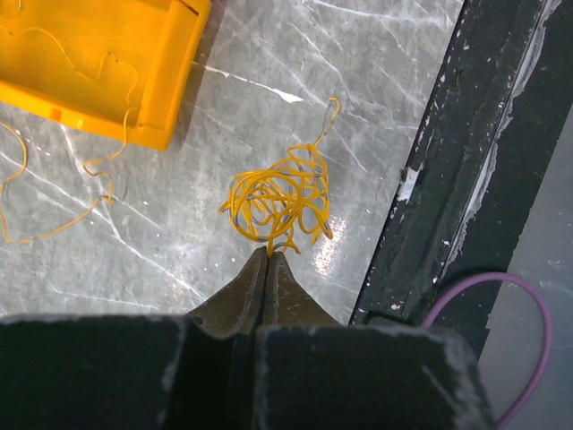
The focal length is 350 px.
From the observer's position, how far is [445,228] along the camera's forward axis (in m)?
0.311

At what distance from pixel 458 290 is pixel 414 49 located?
0.676 ft

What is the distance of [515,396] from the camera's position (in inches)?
12.97

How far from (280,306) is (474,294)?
0.956 feet

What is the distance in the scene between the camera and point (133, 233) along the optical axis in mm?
304

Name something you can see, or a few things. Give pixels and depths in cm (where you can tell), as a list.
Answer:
- looser yellow strand (56,228)
- grey marble table (377,72): 29.6 cm
- yellow plastic bin (89,106)

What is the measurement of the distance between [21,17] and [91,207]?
0.524 ft

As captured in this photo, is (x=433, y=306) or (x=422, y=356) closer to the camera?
(x=422, y=356)

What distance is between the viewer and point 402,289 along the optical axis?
0.316 meters

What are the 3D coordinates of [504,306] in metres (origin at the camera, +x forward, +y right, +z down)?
(0.319, 0.202, 0.082)

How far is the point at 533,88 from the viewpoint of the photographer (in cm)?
29.7

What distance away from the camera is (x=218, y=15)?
28.6cm

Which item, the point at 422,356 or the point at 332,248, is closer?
the point at 422,356

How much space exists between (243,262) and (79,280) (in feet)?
0.480

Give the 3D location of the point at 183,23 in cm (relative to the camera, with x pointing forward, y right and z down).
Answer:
(24.8, -7.3, -13.8)

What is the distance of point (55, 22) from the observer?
0.280 metres

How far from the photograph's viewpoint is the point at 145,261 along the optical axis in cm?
30.7

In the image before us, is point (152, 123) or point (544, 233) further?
point (544, 233)
